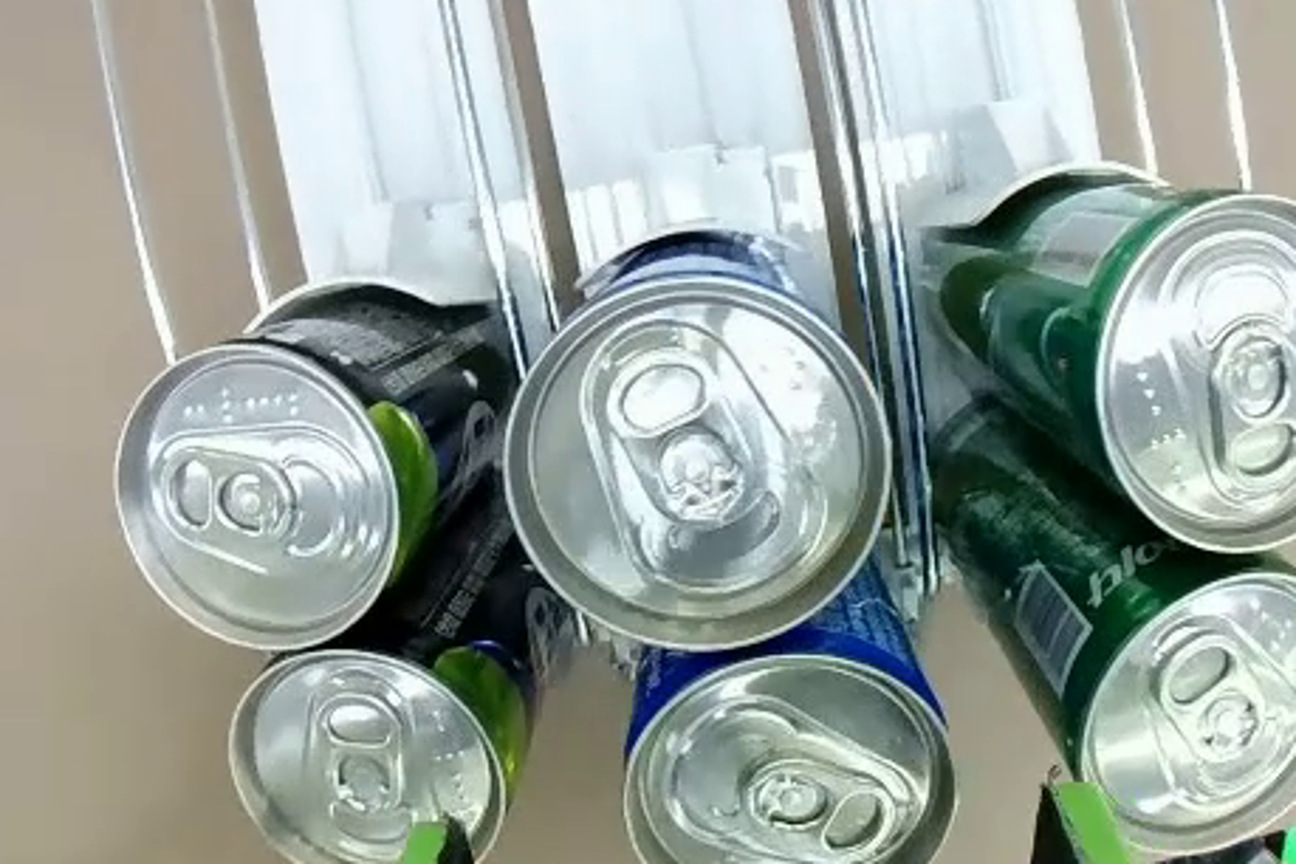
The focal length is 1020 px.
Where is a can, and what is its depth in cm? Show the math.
Location: (698, 441)
Edges: (585, 302), (804, 617)
Size in pixels = sqrt((804 - 585)^2 + (617 - 302)^2) = 384 px
True size ≈ 5.2 cm
Distance = focal length * true size / size in pixels = 1020 * 5.2 / 384 = 13.8 cm
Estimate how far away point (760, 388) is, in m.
0.131
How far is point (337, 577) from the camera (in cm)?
15.9
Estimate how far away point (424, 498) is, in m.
0.169
